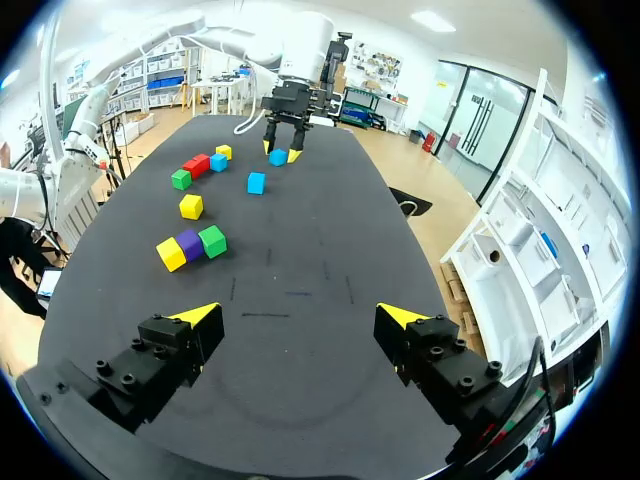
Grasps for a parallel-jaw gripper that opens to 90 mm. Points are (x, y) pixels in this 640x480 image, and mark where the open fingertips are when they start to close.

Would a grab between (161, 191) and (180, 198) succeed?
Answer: No

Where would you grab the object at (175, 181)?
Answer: [[170, 180], [195, 184]]

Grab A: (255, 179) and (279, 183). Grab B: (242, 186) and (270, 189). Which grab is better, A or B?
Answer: B

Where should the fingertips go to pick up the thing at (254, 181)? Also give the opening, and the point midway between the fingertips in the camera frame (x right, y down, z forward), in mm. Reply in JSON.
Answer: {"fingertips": [[244, 185], [269, 188]], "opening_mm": 51, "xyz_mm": [-98, -90, 409]}

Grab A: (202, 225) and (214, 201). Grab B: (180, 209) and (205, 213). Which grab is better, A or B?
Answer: B

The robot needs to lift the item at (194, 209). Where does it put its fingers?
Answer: [[171, 214], [212, 213]]

